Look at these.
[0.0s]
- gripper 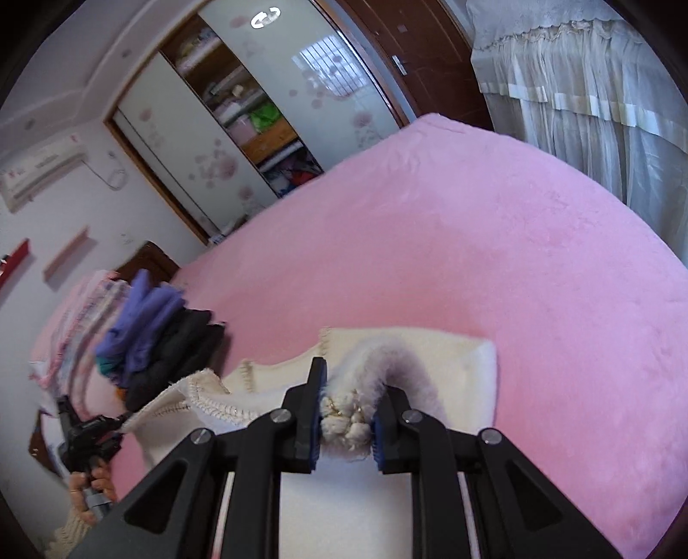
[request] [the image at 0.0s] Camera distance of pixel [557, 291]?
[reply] 0.231 m
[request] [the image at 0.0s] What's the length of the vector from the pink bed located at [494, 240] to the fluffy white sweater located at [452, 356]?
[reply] 0.199 m
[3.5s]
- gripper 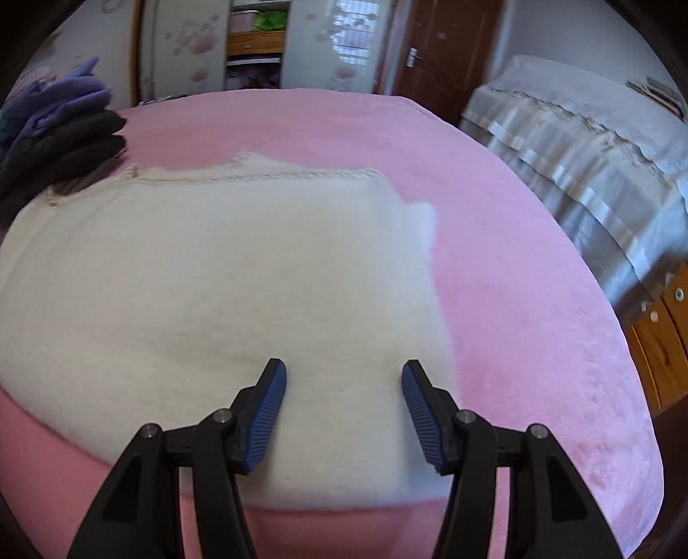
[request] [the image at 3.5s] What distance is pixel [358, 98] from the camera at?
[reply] 0.859 m
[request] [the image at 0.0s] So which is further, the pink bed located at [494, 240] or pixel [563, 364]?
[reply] the pink bed located at [494, 240]
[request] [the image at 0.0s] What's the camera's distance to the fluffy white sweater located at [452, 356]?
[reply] 0.259 m
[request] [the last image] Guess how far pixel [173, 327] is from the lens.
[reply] 0.130 m
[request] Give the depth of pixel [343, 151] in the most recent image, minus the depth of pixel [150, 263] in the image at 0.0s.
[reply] -1.206 m
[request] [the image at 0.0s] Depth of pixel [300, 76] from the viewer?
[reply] 1.369 m
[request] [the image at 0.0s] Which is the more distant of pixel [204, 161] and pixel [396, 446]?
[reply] pixel [204, 161]
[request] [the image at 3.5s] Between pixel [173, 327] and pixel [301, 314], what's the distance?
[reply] 0.079 m
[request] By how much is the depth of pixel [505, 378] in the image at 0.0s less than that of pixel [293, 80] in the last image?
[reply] 1.214 m
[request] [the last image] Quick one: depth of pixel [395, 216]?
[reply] 0.224 m
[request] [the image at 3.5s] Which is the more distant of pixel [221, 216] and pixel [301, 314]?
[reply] pixel [221, 216]
